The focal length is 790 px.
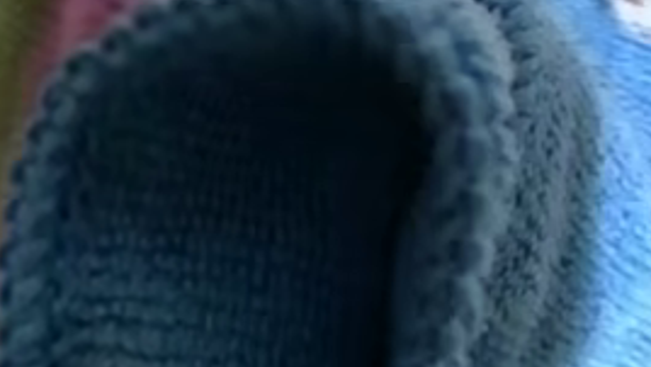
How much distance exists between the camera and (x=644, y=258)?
5.04 inches

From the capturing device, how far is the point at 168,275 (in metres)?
0.072

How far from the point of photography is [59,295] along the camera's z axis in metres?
0.071

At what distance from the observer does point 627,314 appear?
0.127 meters

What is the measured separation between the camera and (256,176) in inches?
2.93

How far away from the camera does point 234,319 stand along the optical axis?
0.240 feet

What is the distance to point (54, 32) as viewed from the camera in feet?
0.439

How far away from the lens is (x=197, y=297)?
2.85 inches
